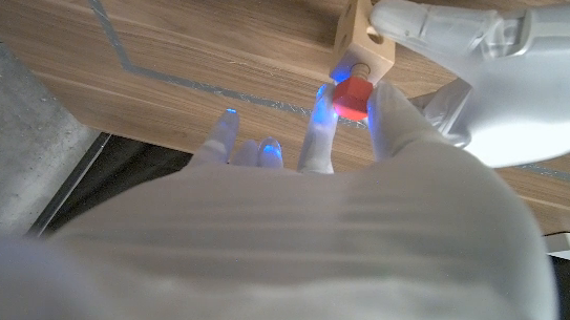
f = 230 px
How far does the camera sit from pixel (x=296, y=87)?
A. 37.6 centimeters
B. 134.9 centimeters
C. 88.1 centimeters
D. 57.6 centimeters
A.
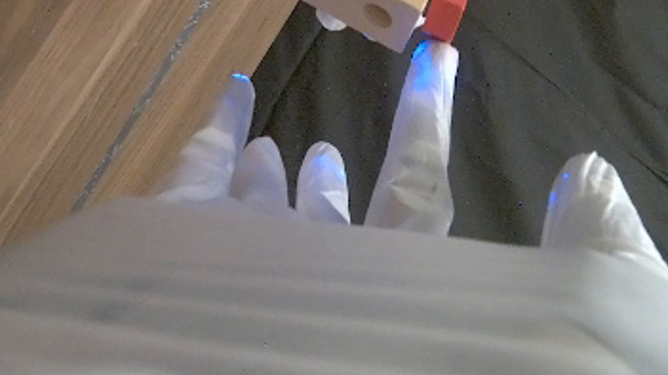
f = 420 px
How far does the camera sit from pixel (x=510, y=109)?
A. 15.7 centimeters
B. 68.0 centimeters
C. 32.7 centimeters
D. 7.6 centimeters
B.
